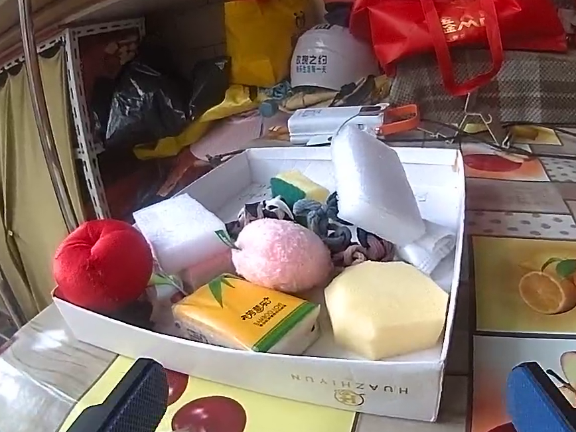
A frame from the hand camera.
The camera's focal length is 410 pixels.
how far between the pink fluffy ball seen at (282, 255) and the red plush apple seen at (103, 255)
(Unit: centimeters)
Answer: roughly 10.7 centimeters
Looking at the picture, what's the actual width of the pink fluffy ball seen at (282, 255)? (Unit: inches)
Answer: roughly 1.6 inches
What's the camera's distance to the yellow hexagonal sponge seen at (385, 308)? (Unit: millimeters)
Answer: roughly 210 millimeters
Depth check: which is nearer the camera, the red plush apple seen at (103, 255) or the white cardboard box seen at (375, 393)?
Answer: the white cardboard box
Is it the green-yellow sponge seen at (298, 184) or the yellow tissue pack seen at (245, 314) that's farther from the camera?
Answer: the green-yellow sponge
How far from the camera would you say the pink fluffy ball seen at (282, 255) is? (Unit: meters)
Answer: roughly 0.221 meters
